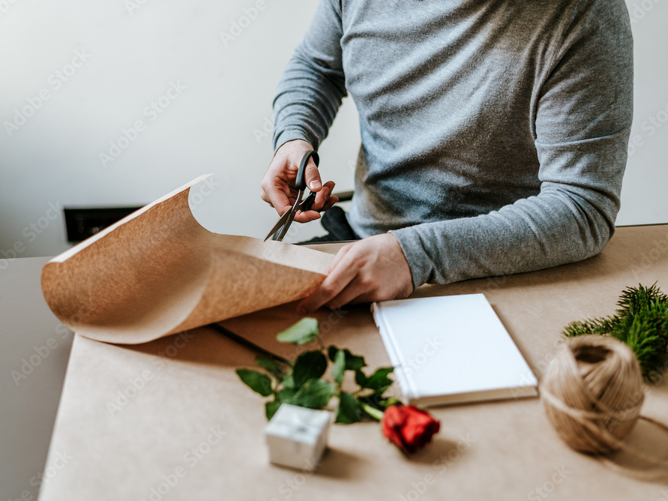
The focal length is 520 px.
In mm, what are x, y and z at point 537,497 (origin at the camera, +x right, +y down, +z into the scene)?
(175, 212, 447)

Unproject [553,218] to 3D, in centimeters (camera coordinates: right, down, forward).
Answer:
(33, -5, 78)

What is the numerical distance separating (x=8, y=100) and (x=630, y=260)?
1791 mm

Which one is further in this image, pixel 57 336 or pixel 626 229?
pixel 626 229

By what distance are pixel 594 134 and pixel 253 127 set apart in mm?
1239

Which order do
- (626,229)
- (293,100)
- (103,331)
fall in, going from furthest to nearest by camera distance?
(293,100) > (626,229) > (103,331)

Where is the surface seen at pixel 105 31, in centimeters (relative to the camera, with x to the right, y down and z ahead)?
(-71, -68, 163)

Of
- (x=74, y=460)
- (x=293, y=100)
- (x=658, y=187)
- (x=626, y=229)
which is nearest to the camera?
(x=74, y=460)

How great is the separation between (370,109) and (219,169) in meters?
0.89

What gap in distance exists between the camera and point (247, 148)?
1825mm

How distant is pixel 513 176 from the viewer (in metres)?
0.98

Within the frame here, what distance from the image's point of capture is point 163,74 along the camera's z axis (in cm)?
170

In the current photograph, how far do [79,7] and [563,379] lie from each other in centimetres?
173

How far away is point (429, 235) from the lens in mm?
760

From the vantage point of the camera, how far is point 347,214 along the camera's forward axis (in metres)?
1.29

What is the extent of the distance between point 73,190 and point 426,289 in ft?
4.93

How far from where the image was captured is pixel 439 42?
968 mm

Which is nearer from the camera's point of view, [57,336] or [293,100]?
[57,336]

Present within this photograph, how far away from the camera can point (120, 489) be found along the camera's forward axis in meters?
0.44

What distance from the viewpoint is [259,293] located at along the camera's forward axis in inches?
23.7

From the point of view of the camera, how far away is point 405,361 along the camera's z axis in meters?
0.59

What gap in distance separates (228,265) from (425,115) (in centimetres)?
63

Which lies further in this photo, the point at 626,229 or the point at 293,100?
the point at 293,100
